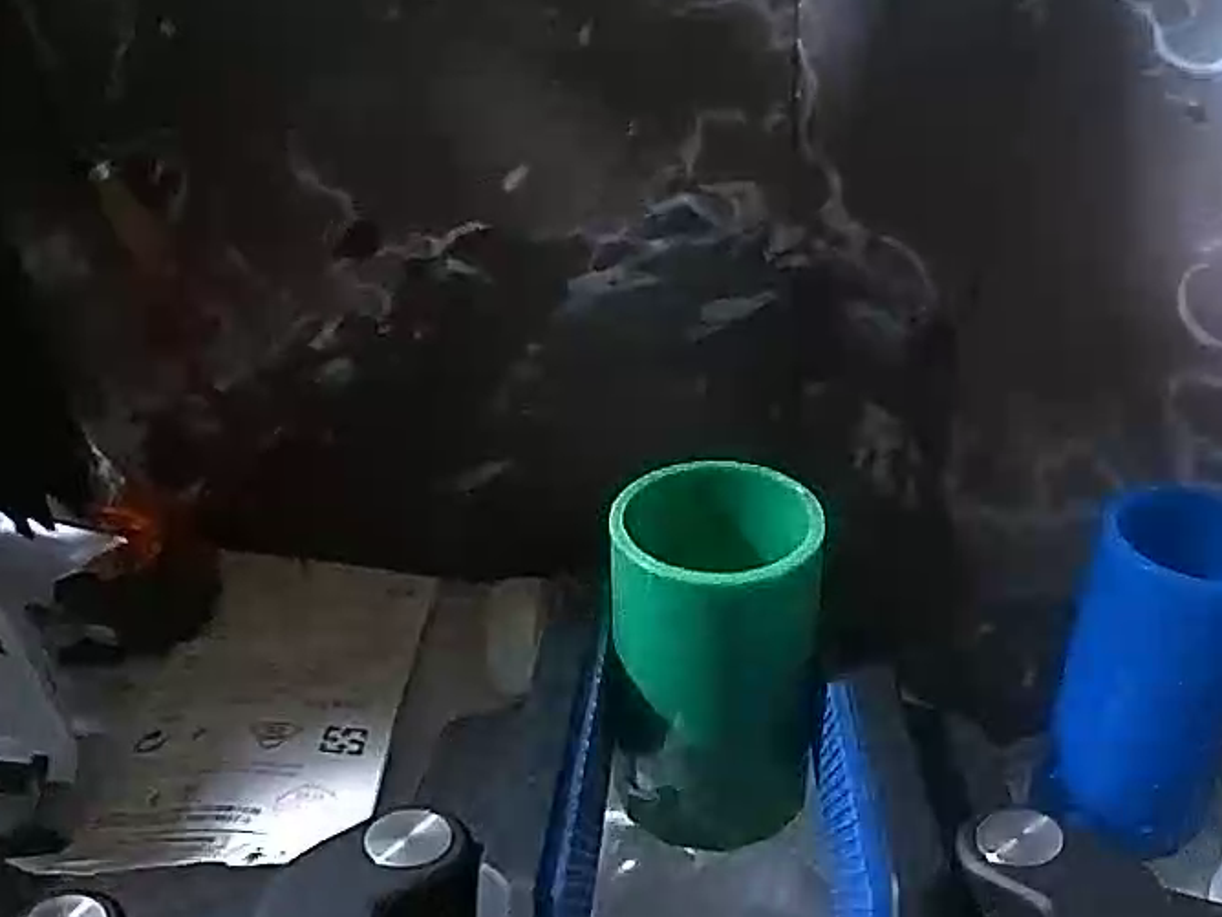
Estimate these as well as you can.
Operator: Which way would you flick the green cap near column 714, row 645, left or right from the camera's view, to shrink its gap to the blue cup?
A) left
B) right
Robot: B
Operator: Taking x to grow rightward, would the offset dx = x_centre - x_object for the blue cup be positive or negative?
A) positive
B) negative
Robot: B
